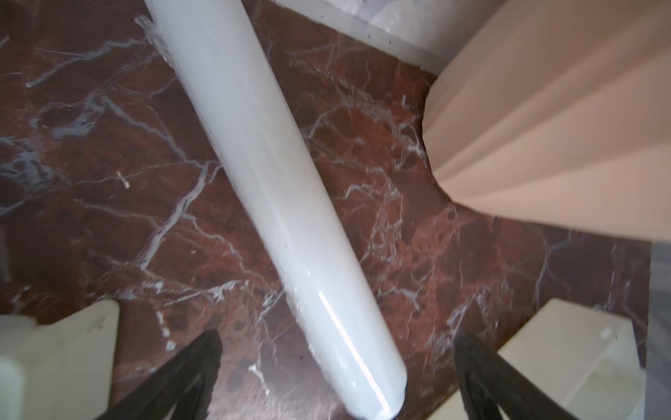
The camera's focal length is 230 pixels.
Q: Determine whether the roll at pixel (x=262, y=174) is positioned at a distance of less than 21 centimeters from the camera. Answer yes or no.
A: Yes
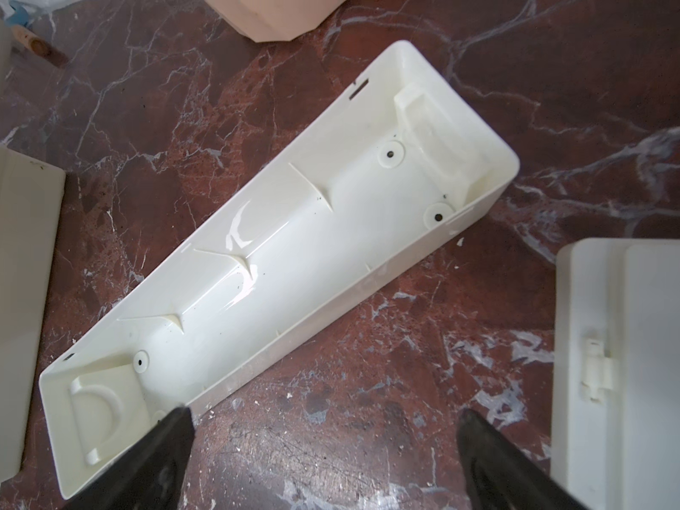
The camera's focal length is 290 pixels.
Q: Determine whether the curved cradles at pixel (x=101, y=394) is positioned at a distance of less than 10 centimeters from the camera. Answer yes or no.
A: No
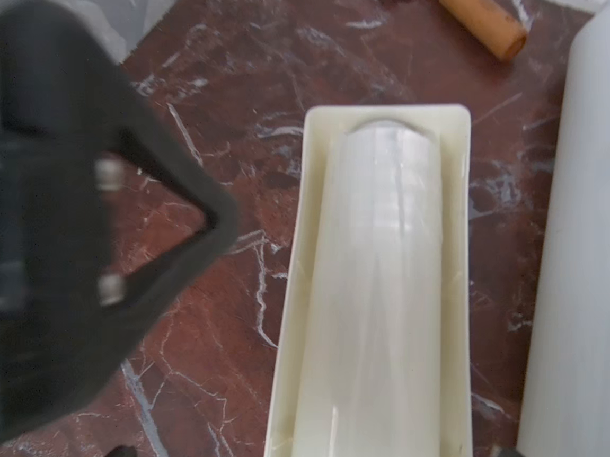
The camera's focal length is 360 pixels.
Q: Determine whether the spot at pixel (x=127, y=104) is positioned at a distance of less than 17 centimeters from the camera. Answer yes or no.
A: Yes
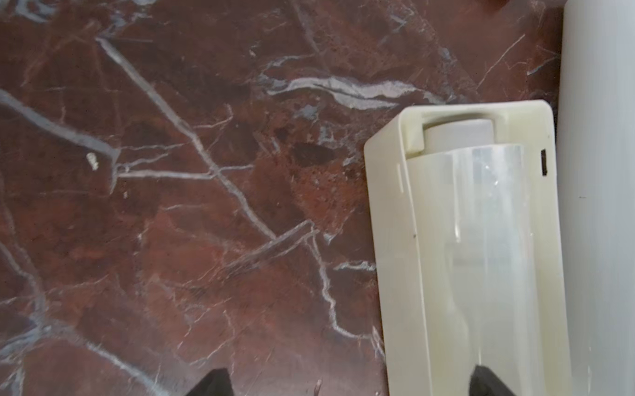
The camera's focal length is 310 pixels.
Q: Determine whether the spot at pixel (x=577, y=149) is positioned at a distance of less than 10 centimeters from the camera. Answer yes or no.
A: No
